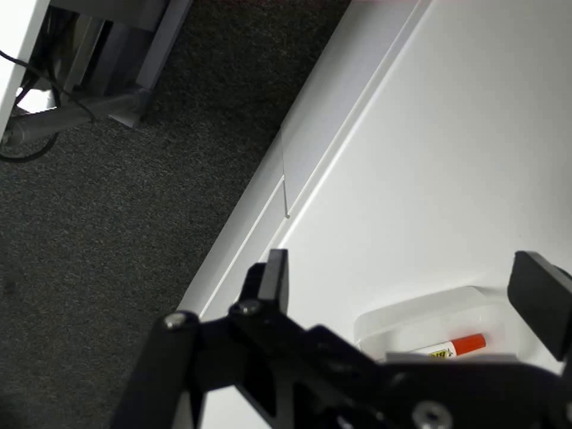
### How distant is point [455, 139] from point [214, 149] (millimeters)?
939 millimeters.

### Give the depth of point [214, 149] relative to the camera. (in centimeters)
125.7 centimeters.

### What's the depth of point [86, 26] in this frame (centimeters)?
84.7 centimeters.

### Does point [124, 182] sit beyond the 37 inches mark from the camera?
Yes.

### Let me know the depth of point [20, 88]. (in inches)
33.4 inches.

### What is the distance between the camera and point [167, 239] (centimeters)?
134.6 centimeters.

